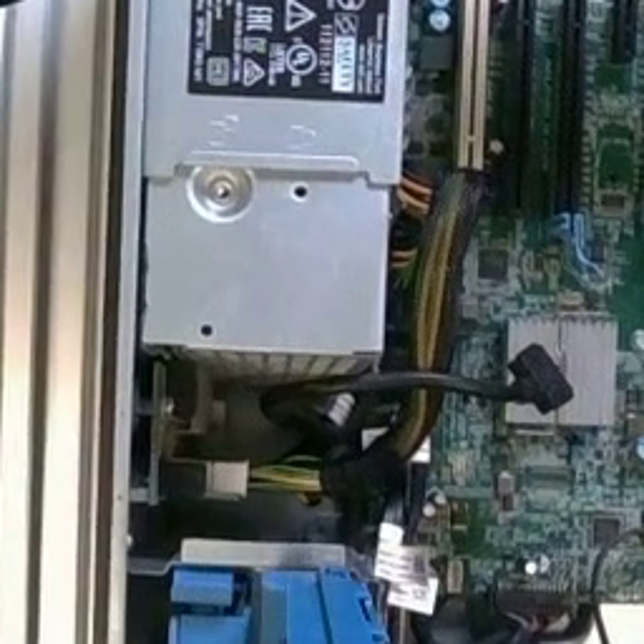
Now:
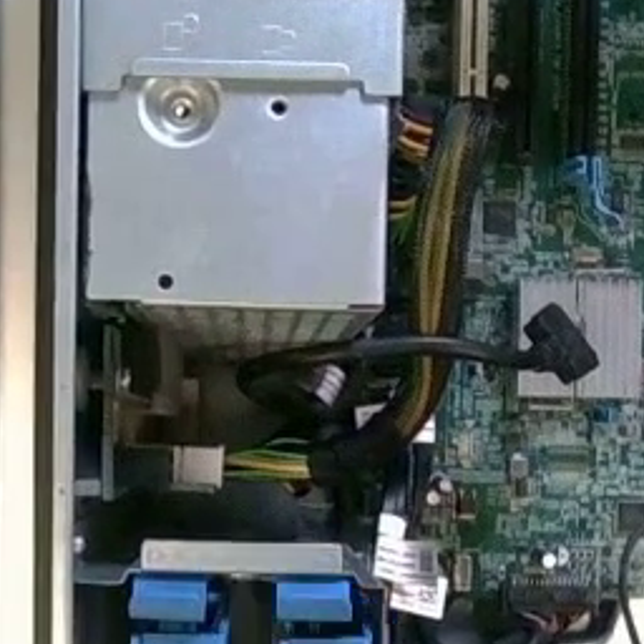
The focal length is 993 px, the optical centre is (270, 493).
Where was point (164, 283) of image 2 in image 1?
[205, 331]
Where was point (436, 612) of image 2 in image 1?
[428, 608]
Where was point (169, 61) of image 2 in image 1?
[213, 154]
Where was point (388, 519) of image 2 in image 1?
[388, 527]
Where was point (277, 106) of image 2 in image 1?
[299, 191]
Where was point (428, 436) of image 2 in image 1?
[424, 456]
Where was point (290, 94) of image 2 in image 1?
[310, 181]
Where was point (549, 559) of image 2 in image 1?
[531, 566]
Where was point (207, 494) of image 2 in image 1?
[234, 501]
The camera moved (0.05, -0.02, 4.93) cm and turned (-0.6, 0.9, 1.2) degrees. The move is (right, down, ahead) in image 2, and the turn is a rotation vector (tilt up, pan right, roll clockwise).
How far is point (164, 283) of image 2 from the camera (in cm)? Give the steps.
Same point in image 1: (205, 331)
Lens distortion: small
Corrected for the turn = (205, 331) rotated by (0.6, -0.9, -1.2) degrees = (186, 322)
Shift in y = 322 - 283 = 39 px
Pixels from centre = 322 - 493 = -171 px
Depth = (focal length × move down - pixels from centre × move ahead) / shift = (993 × (-0.02) - (-171) × 4.93) / 39 = (-19.86 - (-843.03)) / 39 = 823.17 / 39 = 21.1 cm
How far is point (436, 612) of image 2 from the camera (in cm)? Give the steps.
Same point in image 1: (428, 608)
Lens distortion: small
Corrected for the turn = (428, 608) rotated by (0.6, -0.9, -1.2) degrees = (414, 594)
Shift in x = 414 - 436 = -22 px
Pixels from centre = 414 - 270 = 144 px
Depth = (focal length × move right - pixels from centre × move ahead) / shift = (993 × 0.05 - 144 × 4.93) / (-22) = (49.65 - 709.92) / (-22) = -660.27 / (-22) = 30.0 cm
